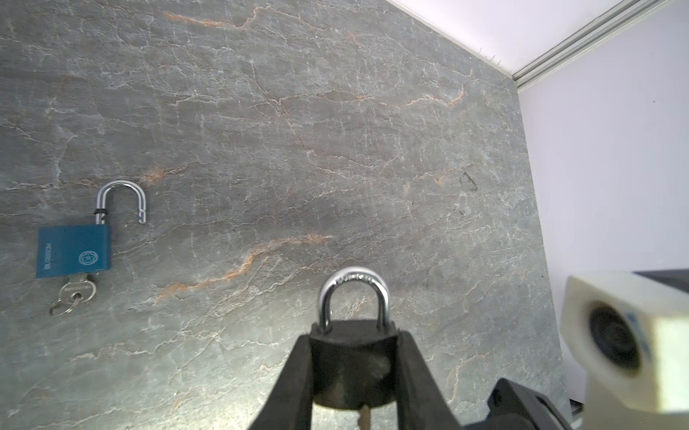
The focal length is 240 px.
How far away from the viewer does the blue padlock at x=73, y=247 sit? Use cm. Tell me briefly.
Around 18.3 cm.
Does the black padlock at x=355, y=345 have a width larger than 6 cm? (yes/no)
No.
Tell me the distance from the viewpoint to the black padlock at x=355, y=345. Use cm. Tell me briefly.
Maybe 8.3 cm.
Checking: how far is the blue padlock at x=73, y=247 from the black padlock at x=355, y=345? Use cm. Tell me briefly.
I'd say 23.4 cm.
